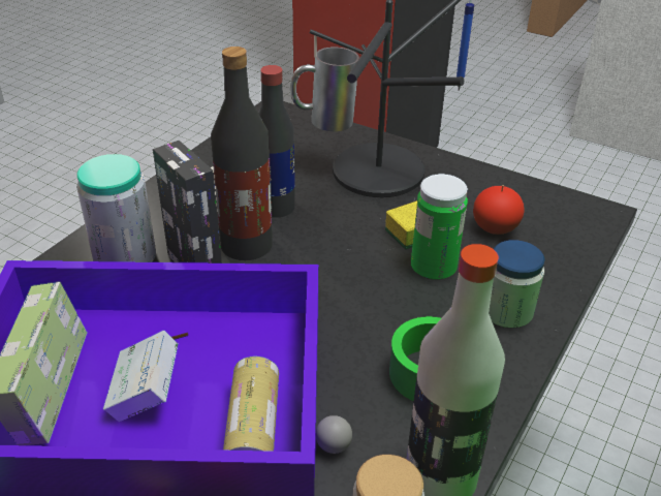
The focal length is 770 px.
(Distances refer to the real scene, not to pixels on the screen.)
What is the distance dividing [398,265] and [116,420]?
445 mm

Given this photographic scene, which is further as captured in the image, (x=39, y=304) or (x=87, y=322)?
(x=87, y=322)

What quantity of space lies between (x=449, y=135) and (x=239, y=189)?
165.5 centimetres

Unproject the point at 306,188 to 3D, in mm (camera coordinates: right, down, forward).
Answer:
(-39, -96, 1247)

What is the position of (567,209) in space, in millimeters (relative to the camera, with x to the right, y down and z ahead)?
(367, -60, 1213)

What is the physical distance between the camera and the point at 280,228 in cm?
116.2

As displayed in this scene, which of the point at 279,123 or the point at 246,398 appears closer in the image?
the point at 246,398

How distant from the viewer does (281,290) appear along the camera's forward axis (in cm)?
99.0

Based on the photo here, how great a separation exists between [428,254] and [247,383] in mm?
330

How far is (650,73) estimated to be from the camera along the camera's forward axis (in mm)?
2334

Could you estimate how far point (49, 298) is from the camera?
894 mm

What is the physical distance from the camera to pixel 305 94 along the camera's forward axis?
256.7 centimetres

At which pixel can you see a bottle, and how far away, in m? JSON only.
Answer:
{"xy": [278, 142], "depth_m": 1.102}

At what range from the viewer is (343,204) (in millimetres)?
1215

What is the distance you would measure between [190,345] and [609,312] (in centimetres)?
128.0

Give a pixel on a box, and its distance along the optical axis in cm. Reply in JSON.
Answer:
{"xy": [36, 365], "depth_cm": 83.3}

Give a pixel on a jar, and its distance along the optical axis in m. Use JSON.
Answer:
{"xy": [515, 283], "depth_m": 0.953}

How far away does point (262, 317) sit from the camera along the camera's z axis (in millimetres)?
1006

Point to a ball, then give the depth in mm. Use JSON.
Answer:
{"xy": [334, 434], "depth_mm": 822}

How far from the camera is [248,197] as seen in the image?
40.77 inches

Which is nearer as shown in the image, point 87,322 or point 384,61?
point 87,322
